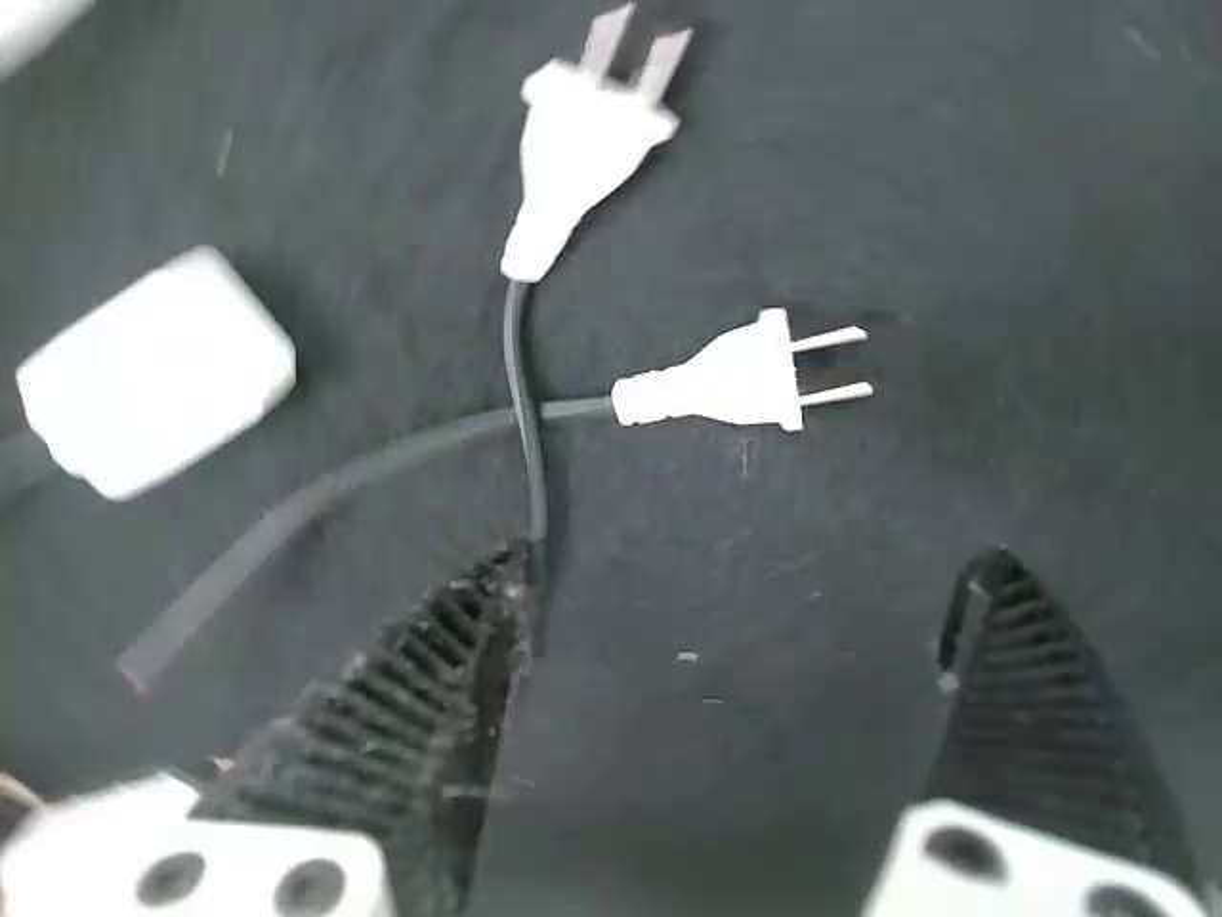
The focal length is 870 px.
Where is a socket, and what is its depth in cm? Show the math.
Location: (153, 373)
Opposite edges: (50, 449), (264, 306)
Span in pixels = √((264 - 50)² + (449 - 306)²) = 257 px
Real span ≈ 5.4 cm
Depth = focal length · real span / span in pixels = 870 · 5.4 / 257 = 18.3 cm
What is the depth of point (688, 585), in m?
0.21
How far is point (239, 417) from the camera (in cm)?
18.4
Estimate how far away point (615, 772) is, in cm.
23.8
